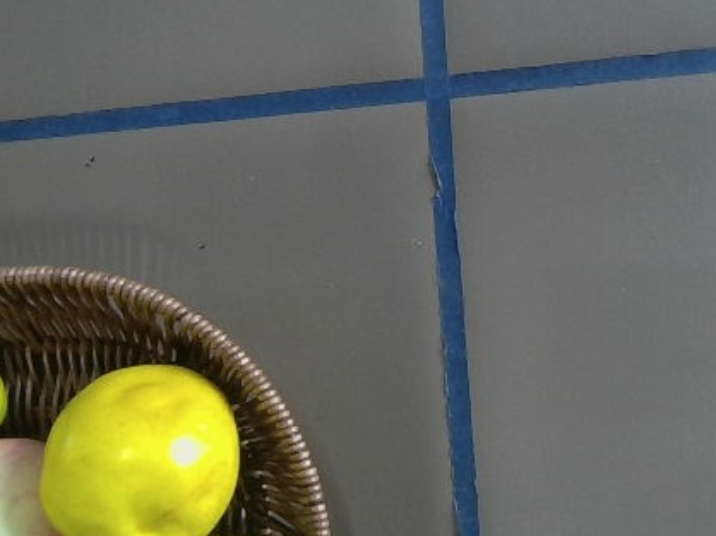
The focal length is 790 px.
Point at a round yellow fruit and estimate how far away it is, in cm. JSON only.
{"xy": [141, 456], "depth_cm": 27.5}
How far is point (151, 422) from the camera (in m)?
0.283
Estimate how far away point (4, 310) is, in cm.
33.5
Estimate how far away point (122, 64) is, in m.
0.355
